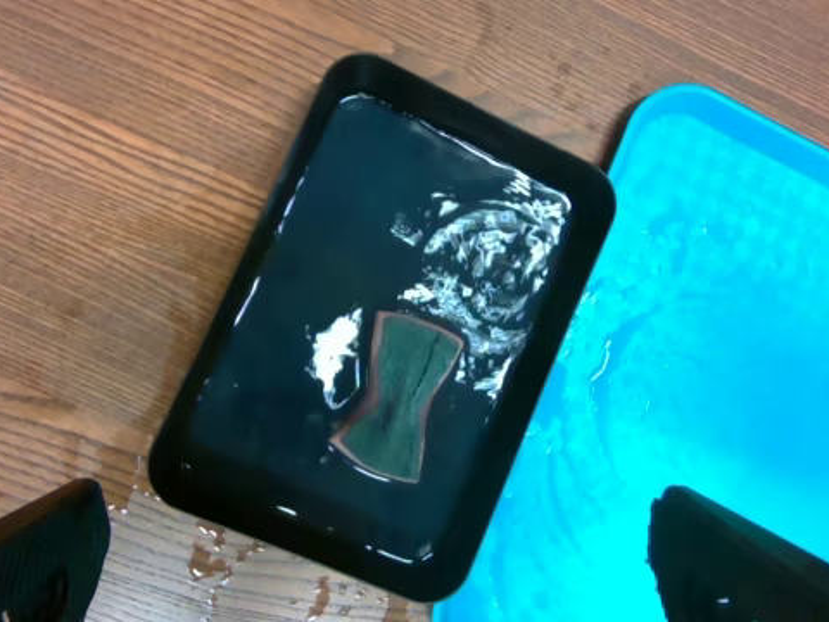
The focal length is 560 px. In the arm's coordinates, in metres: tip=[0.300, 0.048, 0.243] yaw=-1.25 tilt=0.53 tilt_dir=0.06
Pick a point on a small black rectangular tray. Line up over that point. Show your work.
Small black rectangular tray: at (242, 491)
Going straight down, the gripper lands at: (317, 387)
Offset right in the image ≈ -0.044 m
Offset up in the image ≈ -0.062 m
Image right, in the arm's axes = (cos(yaw), sin(yaw)) = (cos(-1.25), sin(-1.25)) = (0.315, -0.949)
Image up, in the arm's axes = (-sin(yaw), cos(yaw)) = (0.949, 0.315)
Move = offset right · image right + offset up · image up = -0.044 · (0.315, -0.949) + (-0.062) · (0.949, 0.315) = (-0.073, 0.022) m
Goal = tip + move = (0.300, 0.048) + (-0.073, 0.022) = (0.227, 0.070) m
Distance to move = √((-0.073)² + 0.022²) = 0.076 m
Lined up to begin with (within 0.02 m)? 0.076 ≥ 0.02, so no
